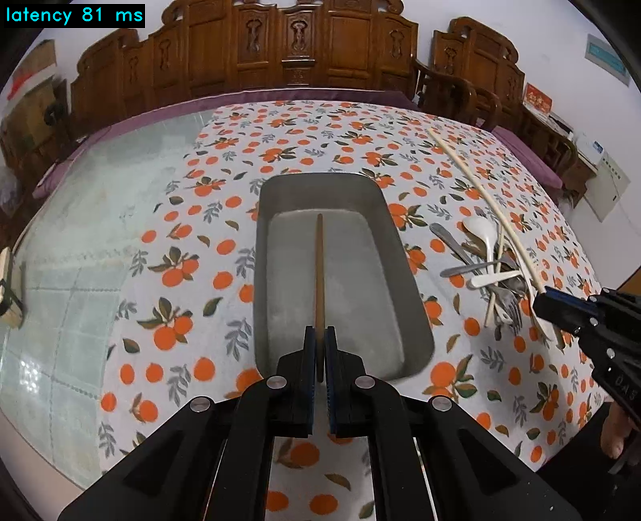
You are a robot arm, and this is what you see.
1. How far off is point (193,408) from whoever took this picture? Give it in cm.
6.4 centimetres
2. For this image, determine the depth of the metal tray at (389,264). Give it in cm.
22.9 centimetres
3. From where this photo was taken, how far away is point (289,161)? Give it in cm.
34.9 centimetres
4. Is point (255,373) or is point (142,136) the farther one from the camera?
Point (142,136)
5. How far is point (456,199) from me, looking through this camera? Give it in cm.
32.8 centimetres
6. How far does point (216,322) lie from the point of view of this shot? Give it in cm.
20.8 centimetres
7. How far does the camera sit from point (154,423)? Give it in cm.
14.8 centimetres
